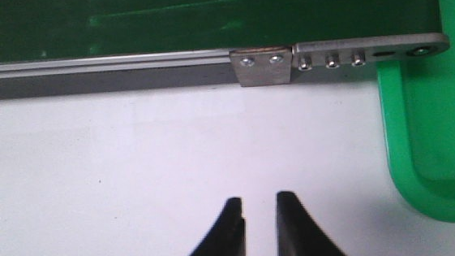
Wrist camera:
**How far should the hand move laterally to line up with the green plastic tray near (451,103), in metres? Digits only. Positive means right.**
0.125

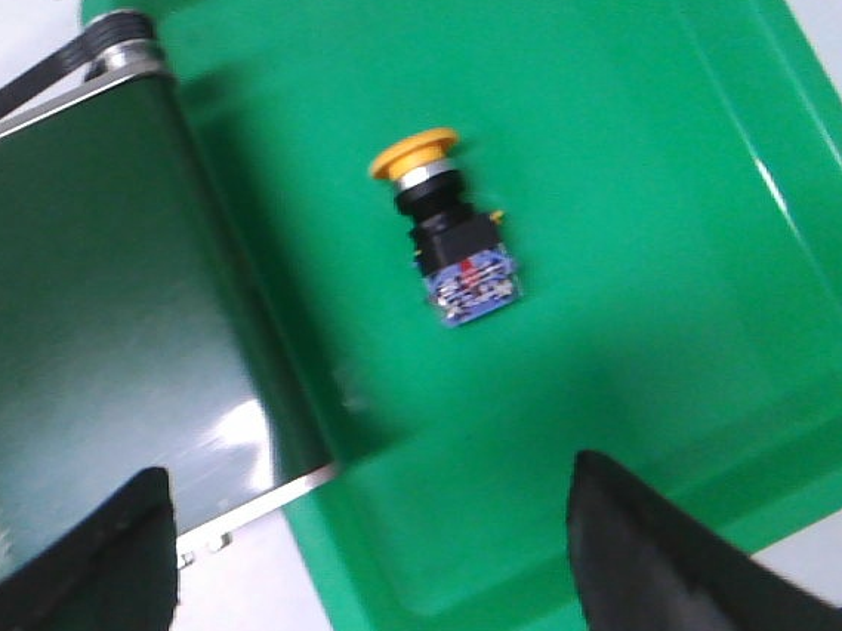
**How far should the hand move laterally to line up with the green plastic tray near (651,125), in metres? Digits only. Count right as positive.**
0.121

